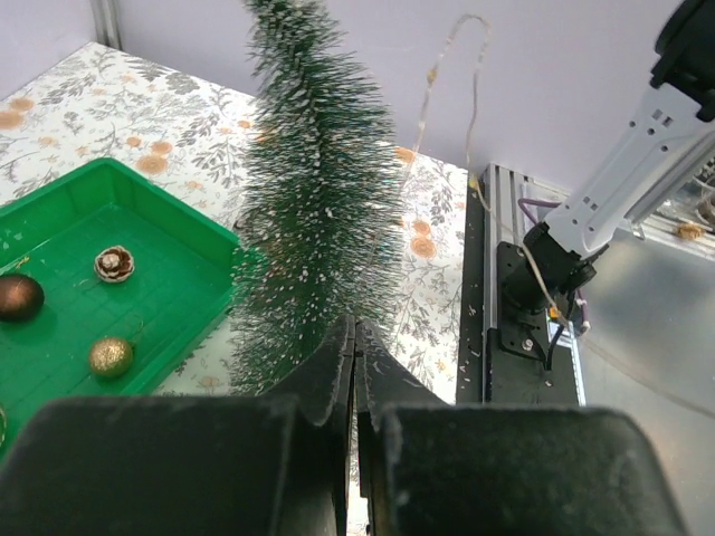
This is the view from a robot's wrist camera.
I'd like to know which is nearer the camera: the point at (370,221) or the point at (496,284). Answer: the point at (370,221)
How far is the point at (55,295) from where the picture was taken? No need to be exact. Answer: roughly 0.46m
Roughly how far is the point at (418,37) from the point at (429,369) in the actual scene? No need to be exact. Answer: roughly 0.51m
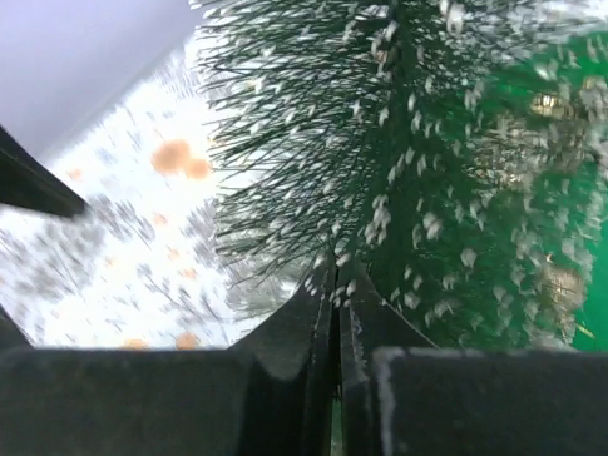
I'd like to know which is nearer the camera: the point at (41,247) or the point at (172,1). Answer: the point at (41,247)
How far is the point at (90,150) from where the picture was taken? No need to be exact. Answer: roughly 0.58m
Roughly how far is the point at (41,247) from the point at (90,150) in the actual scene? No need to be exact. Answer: roughly 0.12m
